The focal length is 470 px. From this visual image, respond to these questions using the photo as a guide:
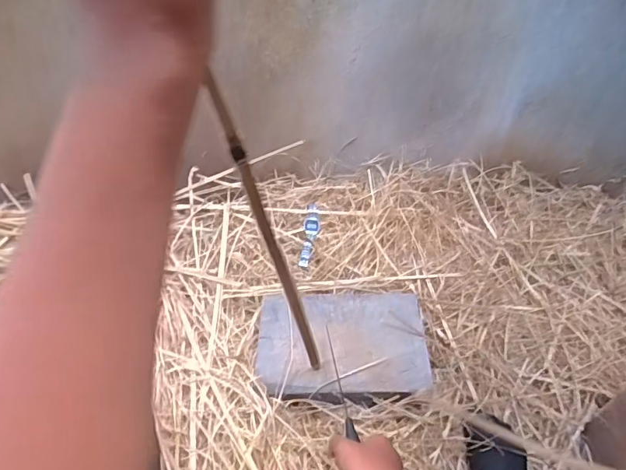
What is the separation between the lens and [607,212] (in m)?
1.10

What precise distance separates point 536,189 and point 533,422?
523 mm

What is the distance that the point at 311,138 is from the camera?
3.371 ft

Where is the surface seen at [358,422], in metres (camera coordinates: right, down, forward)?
(0.069, 0.281, 0.699)

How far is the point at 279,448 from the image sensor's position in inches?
26.82

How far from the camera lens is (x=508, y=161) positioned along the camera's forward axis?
107.2 centimetres

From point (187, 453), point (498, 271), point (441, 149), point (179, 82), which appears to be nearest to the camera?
point (179, 82)

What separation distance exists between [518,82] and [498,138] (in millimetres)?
135

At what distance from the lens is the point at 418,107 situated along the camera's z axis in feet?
3.18

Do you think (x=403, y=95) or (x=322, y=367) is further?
(x=403, y=95)

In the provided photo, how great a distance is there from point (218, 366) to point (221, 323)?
0.301 ft

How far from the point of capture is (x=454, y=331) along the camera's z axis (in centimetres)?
85.7

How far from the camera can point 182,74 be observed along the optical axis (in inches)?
7.10

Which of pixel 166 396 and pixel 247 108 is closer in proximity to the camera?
pixel 166 396

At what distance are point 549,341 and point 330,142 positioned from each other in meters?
0.58

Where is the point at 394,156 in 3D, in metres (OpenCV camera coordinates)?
(0.180, -0.175, 1.031)

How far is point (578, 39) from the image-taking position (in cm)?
86.1

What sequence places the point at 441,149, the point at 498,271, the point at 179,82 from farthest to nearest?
1. the point at 441,149
2. the point at 498,271
3. the point at 179,82

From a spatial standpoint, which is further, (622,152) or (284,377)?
(622,152)

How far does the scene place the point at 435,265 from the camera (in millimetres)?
918

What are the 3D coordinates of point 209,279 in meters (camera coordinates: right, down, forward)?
(-0.199, 0.086, 0.890)

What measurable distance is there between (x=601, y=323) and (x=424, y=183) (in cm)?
43.5

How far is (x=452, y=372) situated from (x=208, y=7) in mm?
799
